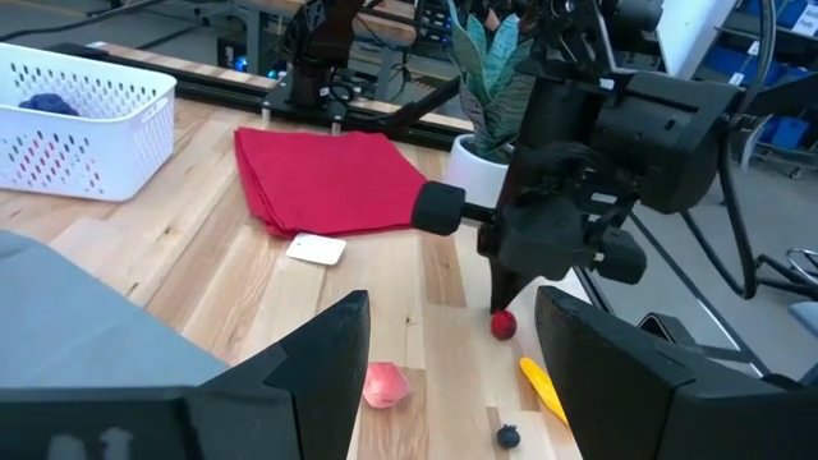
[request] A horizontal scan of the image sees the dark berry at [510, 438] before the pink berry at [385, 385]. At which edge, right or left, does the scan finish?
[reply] Left
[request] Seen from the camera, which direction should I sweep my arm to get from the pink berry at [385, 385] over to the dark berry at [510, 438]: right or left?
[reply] Right
